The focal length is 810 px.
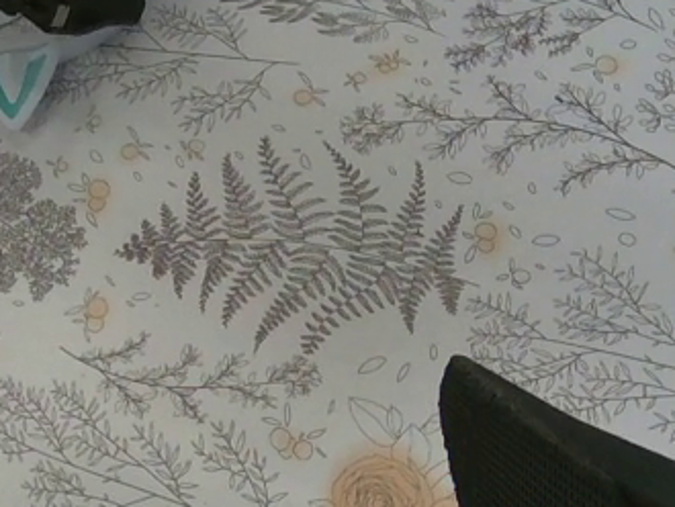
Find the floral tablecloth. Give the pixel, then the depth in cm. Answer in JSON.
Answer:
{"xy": [377, 244], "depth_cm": 36.3}

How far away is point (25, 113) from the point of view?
380mm

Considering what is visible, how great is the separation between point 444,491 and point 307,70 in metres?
0.202

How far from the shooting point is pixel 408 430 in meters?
0.338

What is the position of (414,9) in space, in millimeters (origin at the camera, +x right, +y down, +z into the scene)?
(35, -117, 396)

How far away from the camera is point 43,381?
0.356 metres

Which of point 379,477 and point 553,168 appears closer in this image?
point 379,477

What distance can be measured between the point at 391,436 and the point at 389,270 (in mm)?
71

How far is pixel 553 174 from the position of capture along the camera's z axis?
36.5cm

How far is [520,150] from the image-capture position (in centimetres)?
37.0

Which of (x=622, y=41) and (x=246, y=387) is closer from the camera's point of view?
(x=246, y=387)

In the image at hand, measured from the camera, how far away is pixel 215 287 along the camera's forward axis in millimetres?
363

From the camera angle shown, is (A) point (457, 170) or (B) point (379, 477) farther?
(A) point (457, 170)

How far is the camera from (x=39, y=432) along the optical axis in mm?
349

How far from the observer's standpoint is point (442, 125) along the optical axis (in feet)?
1.237

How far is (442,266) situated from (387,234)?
0.092ft

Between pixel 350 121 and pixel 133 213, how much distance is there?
0.111 metres

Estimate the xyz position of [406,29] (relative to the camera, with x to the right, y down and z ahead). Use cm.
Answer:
(3.1, -10.6, 39.4)
